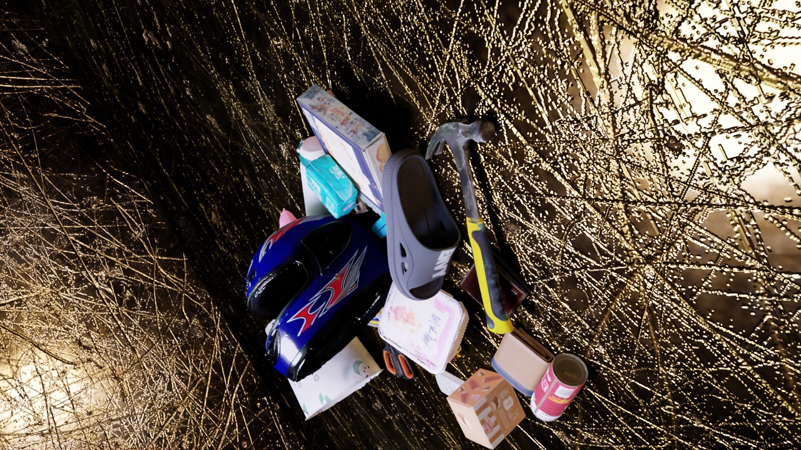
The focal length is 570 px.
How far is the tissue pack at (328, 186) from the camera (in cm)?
101.5
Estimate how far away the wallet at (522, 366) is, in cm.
93.3
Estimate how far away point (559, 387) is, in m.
0.847
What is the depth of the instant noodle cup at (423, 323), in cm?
103.5
